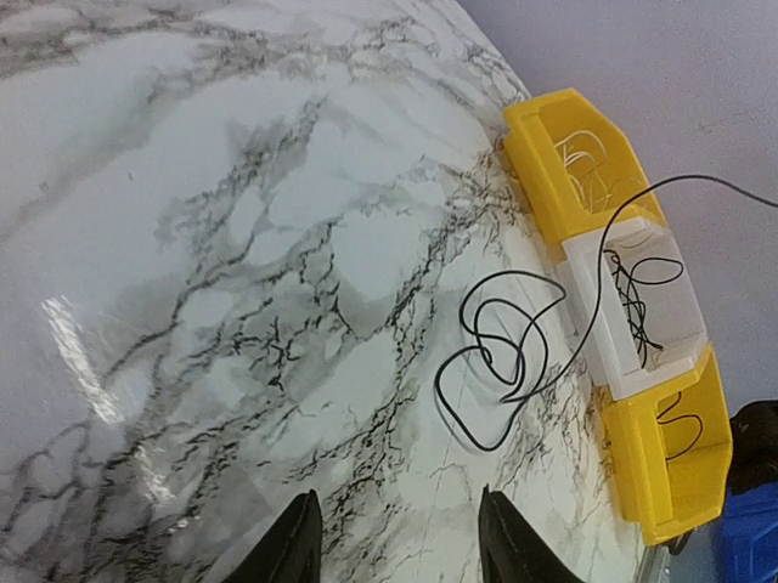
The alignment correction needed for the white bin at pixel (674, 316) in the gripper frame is 28 centimeters right and 8 centimeters down.
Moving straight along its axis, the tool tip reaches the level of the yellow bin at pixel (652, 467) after 10 centimeters.
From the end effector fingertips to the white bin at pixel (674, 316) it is 38 centimeters.
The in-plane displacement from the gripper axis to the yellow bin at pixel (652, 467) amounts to 18 centimeters right and 12 centimeters down.
